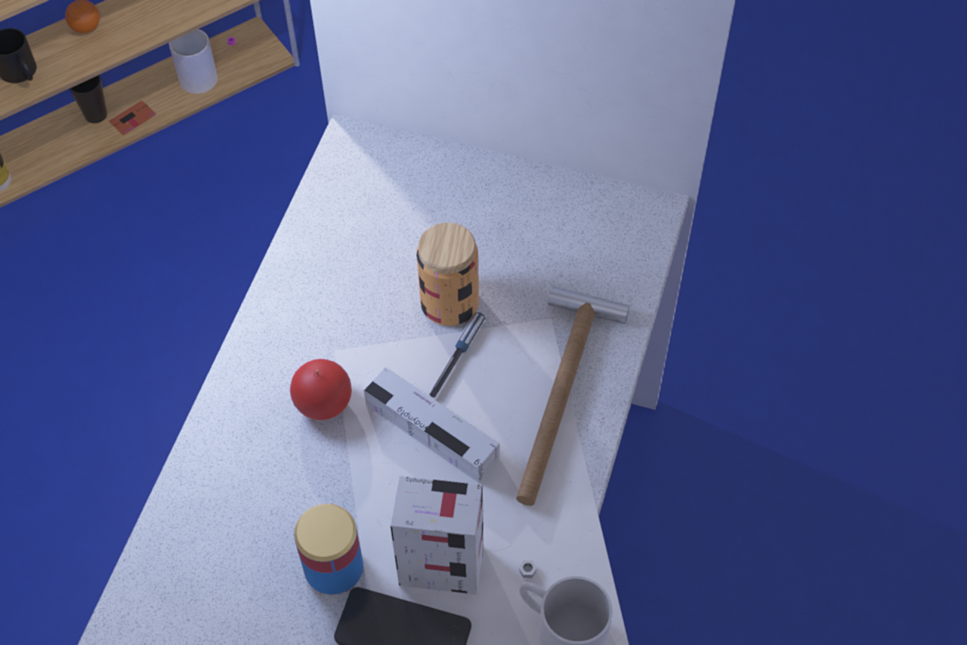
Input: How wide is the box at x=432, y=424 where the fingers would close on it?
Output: 0.06 m.
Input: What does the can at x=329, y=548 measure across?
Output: 0.07 m.
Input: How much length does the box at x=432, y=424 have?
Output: 0.20 m.
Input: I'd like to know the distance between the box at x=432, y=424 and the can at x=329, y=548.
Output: 0.24 m.
